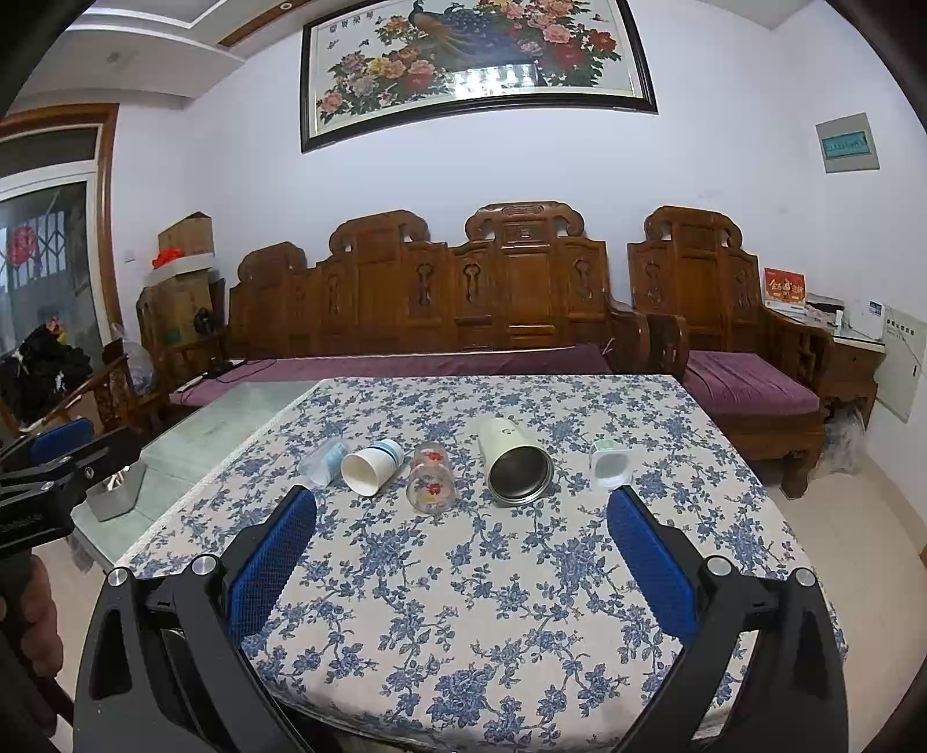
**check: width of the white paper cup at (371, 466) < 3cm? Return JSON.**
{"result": false}

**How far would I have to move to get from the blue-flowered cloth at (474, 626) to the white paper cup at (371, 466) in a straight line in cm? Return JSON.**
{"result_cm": 26.7}

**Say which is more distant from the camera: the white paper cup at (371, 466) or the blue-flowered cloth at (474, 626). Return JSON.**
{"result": "white paper cup"}

